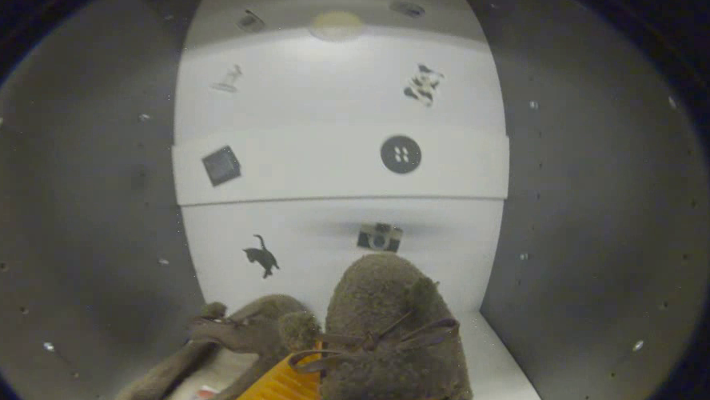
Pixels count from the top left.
- How far off is the spot at 221,183 from whoever took this picture? Use cm. Roughly is fine. Just the number.
= 24
- What distance is there between the spot at 212,198 and the spot at 301,132? Use cm. Roughly is fine. Just the number.
= 12
- how about the spot at 212,198, is it farther than 50 centimeters from the camera
= no
- If I'm looking through this camera, how far away is the spot at 441,290? Use cm. Roughly is fine. Just the number.
= 27
- Could you estimate how far the spot at 366,239 is from the camera? Use cm. Roughly is fine. Just the number.
= 26
- Distance of the spot at 301,132 from the lens? Use cm. Roughly is fine. Just the number.
= 24
- Distance of the spot at 394,65 from the lens? Use cm. Roughly is fine. Just the number.
= 24
- How far are the spot at 221,183 and the spot at 441,290 from each other? Use cm. Roughly is fine. Just the number.
= 27
